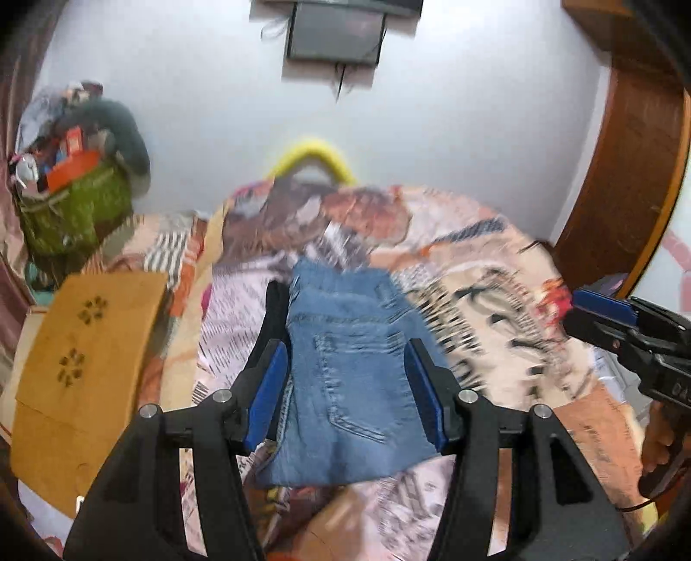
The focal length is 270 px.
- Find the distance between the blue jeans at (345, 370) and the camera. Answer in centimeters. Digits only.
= 29.2
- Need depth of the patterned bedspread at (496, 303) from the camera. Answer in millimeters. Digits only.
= 380
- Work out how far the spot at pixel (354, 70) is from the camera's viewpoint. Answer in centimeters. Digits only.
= 93.7
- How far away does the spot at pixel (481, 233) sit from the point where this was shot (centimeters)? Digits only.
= 54.5
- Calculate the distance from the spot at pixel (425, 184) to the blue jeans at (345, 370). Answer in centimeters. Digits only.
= 137.0
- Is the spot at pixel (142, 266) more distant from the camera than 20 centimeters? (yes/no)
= yes
